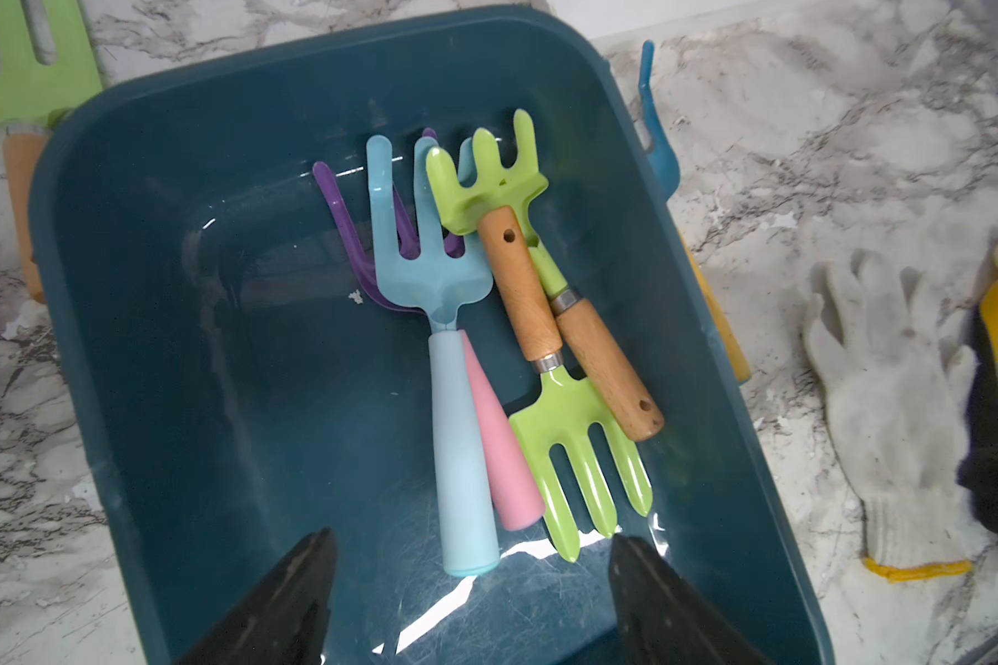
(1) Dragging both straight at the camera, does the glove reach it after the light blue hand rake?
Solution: Yes.
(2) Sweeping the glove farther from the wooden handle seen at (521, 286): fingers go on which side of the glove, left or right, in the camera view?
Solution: Left.
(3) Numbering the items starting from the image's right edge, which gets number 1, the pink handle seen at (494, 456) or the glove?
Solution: The glove.
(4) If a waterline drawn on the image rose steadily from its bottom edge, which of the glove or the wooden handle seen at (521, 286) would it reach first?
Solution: The glove.
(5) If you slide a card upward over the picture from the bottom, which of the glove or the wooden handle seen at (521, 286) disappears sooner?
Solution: The glove.
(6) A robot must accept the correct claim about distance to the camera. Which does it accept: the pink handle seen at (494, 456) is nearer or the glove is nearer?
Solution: The pink handle is nearer.
